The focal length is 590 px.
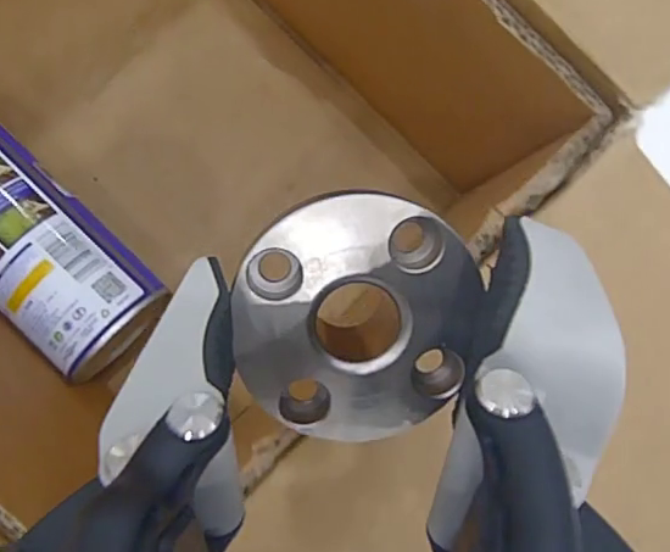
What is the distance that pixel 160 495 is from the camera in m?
0.079

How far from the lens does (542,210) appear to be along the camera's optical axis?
0.182 meters

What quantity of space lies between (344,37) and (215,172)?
102 mm

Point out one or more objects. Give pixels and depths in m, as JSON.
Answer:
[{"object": "flange", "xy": [299, 308], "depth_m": 0.114}]

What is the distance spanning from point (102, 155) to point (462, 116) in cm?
19.9

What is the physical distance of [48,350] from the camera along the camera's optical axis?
26.5 cm

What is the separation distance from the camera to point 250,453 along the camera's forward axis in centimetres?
17.9

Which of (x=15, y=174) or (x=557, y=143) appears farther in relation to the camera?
(x=15, y=174)

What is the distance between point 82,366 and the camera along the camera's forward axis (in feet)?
0.862

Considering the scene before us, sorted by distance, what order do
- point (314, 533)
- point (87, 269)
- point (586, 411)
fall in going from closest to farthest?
1. point (586, 411)
2. point (314, 533)
3. point (87, 269)

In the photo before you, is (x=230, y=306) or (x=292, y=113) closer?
(x=230, y=306)

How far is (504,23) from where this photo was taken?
0.189m

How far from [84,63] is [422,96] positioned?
0.194 meters

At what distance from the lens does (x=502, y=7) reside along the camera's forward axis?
188 millimetres

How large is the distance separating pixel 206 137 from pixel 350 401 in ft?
0.810

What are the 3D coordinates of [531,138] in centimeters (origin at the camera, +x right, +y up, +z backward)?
(7.8, 5.5, -23.1)

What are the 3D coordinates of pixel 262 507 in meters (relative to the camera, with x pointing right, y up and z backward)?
(-0.023, -0.070, -0.176)

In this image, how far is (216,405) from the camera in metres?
0.091
